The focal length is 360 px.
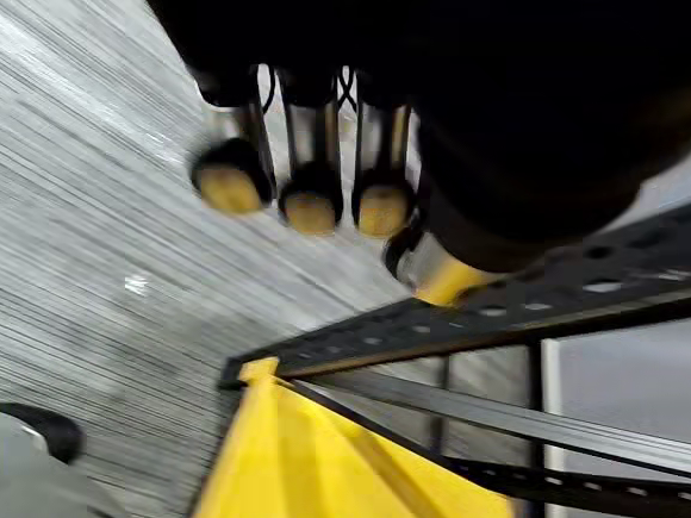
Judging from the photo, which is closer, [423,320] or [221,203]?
[221,203]

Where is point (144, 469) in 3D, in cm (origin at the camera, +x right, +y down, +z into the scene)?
(-27.7, 29.1, 49.4)

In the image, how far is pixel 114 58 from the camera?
25.29 inches

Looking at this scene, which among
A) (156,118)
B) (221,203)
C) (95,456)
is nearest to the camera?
(221,203)

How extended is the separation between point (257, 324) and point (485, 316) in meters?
0.51

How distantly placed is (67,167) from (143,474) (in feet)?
1.50

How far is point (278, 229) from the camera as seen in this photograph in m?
0.73

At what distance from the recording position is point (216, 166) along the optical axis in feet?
0.31

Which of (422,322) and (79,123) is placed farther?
(79,123)

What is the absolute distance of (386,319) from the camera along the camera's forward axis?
307mm

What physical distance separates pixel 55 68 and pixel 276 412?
0.62 metres

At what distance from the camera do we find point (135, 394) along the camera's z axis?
51.3 cm

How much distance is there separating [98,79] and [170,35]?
27.71 inches

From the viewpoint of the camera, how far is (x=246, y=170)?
0.10 m

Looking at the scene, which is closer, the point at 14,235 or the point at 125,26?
the point at 14,235

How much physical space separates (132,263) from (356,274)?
1.426ft

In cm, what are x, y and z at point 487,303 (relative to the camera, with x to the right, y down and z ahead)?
(9.1, 2.8, 22.2)

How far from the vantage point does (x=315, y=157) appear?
0.393ft

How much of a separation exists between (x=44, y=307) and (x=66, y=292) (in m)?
0.03

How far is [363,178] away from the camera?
0.11m

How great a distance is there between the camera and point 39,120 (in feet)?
1.83

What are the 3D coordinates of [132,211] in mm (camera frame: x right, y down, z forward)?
(-337, -75, 591)

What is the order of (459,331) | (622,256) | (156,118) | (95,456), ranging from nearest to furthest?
(622,256) → (459,331) → (95,456) → (156,118)
